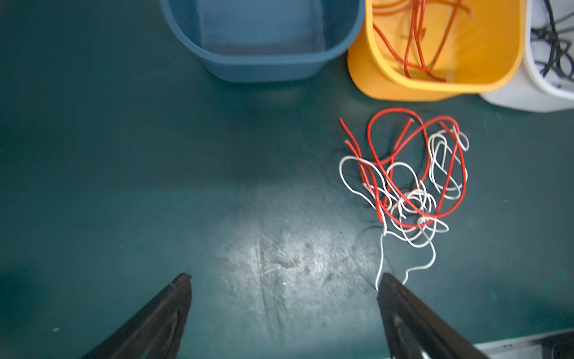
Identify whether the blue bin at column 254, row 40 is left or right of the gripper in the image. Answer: left
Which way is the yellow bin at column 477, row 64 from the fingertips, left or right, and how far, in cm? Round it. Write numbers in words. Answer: twenty-one centimetres right
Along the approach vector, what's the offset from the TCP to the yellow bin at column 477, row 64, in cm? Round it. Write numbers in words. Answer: nineteen centimetres
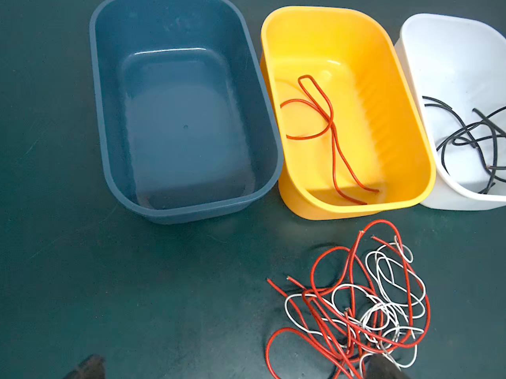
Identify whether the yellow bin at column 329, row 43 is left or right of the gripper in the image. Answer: right
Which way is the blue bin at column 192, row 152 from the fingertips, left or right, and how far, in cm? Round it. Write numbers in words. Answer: five centimetres left
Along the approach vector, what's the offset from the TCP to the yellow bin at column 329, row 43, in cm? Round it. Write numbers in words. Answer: thirty-six centimetres
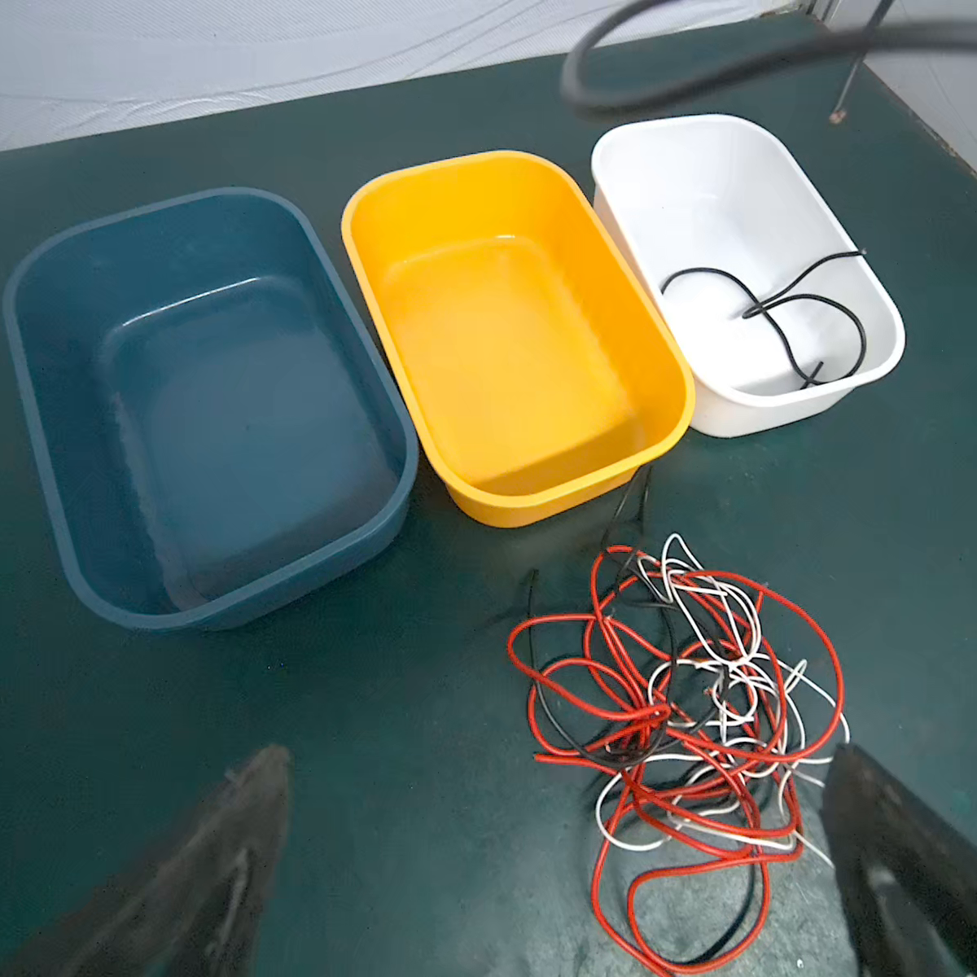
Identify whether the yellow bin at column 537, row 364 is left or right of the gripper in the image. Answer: left
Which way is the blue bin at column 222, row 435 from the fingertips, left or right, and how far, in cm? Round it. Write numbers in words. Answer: twenty-one centimetres left
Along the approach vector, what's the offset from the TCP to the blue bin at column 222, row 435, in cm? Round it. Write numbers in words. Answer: twenty-five centimetres
